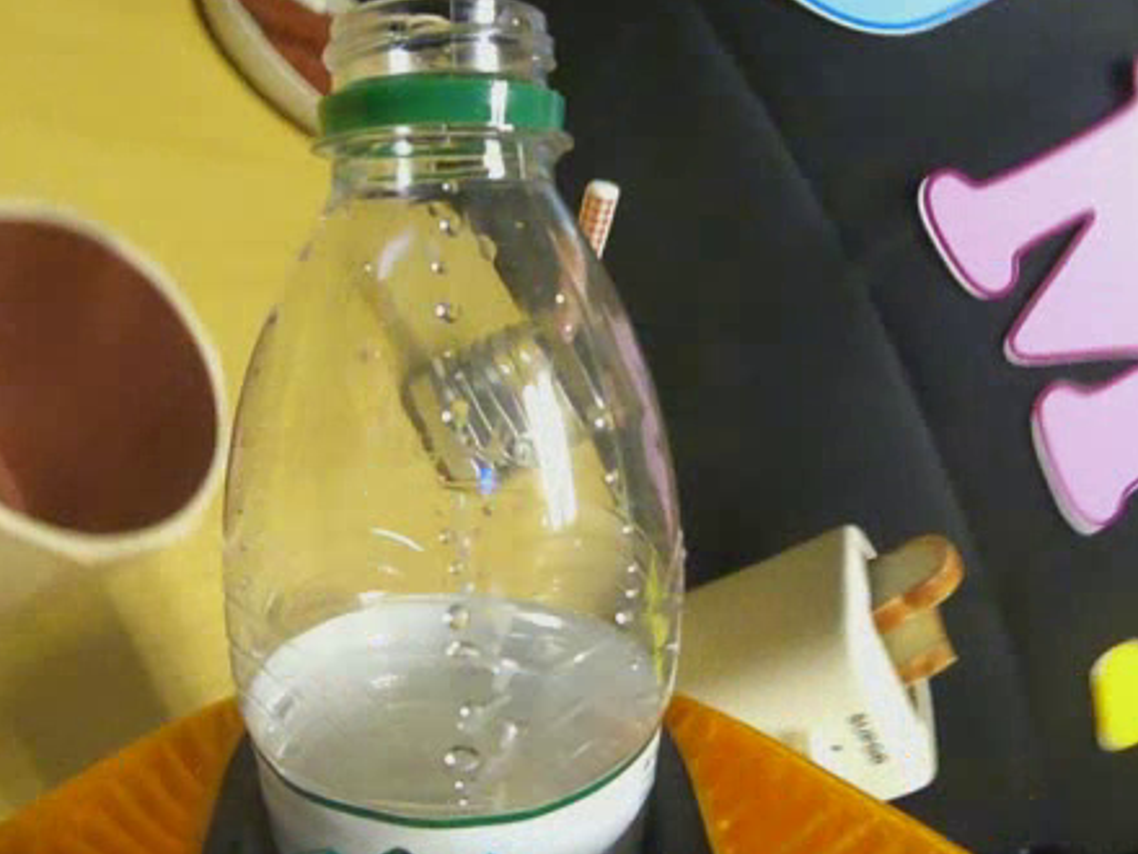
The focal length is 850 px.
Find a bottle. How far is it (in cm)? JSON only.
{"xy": [443, 495], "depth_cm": 9.3}
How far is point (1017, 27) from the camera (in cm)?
52.1
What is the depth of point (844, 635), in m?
0.304
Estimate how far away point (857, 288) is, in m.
0.601
